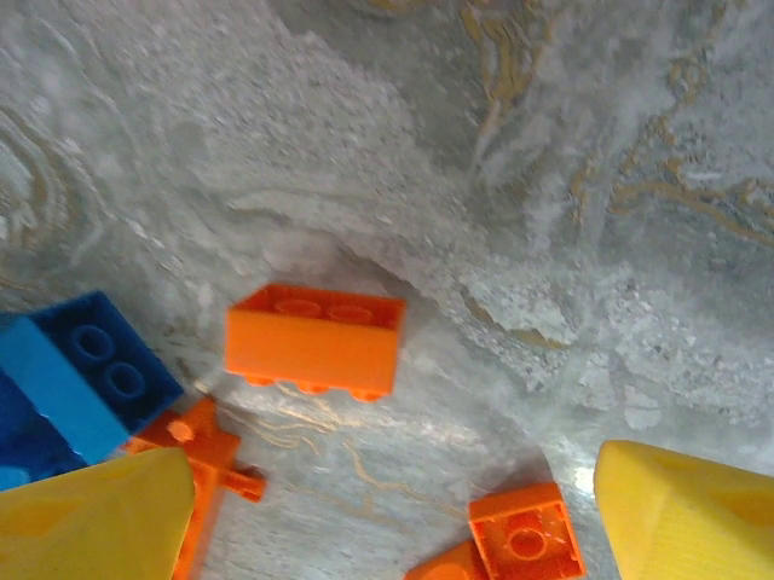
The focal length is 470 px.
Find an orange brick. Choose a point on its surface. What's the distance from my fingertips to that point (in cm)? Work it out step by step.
Where the fingertips would meet: at (393, 469), depth ~ 9.3 cm
Orange brick: at (315, 338), depth ~ 12.7 cm
Forward = object depth - fingertip depth = 12.7 - 9.3 = 3.4 cm
Right of the fingertips ~ -2.1 cm
Down from the fingertips ~ -2.2 cm
Distance = sqrt(forward**2 + right**2 + down**2) = sqrt(3.4**2 + (-2.1)**2 + (-2.2)**2) = 4.6 cm
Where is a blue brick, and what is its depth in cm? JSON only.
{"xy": [85, 369], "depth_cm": 14.7}
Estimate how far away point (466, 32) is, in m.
0.134
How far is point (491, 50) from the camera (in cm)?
13.5
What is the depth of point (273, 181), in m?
0.151
